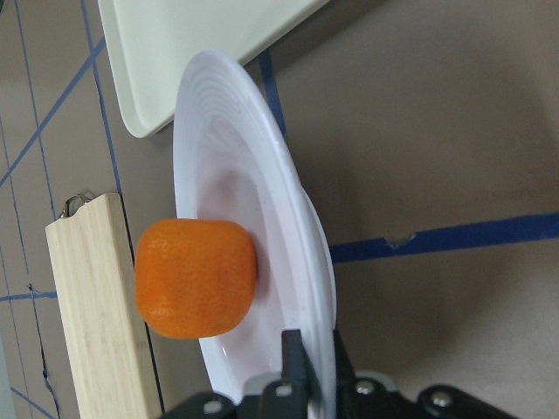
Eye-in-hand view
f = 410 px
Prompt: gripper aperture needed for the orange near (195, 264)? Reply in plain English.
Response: Width-wise, the orange near (195, 264) comes in at 63mm.

